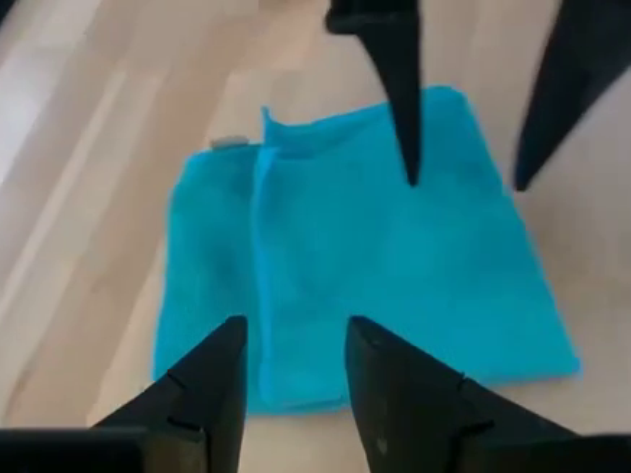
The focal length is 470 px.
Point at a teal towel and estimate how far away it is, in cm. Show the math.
Pixel: (314, 244)
Edge pixels: (166, 279), (523, 228)
Span in the image = sqrt((523 - 166)**2 + (279 - 228)**2) = 361 px
Real span ~ 16.9 cm
Distance = focal length * real span / span in the image = 470 * 16.9 / 361 = 22.0 cm
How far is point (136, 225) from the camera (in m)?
0.27
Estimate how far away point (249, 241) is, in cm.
23.0
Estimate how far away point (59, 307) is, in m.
0.26
